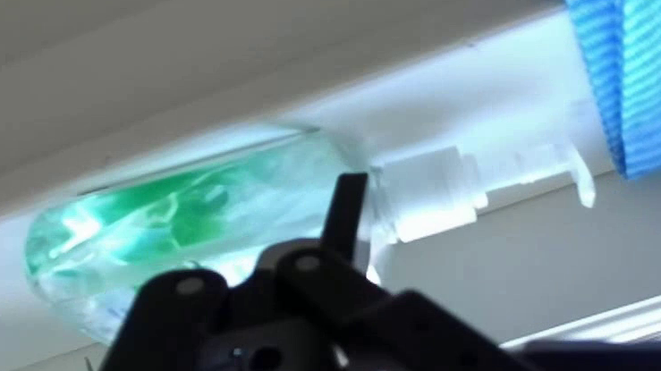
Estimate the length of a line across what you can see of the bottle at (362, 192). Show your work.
Real span ≈ 18.7 cm
Endpoints: (31, 286), (543, 142)
Apparent span = √((543 − 31)² + (286 − 142)²) = 532 px
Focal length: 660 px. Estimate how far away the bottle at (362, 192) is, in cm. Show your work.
Depth = focal length × real span ÷ apparent span = 660 × 18.7 ÷ 532 = 23.2 cm
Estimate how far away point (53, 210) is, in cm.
22.3
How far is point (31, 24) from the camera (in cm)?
30.1
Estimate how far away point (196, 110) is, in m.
0.21
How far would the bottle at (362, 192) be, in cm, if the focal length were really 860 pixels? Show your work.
Depth = focal length × real span ÷ apparent span = 860 × 18.7 ÷ 532 = 30.2 cm
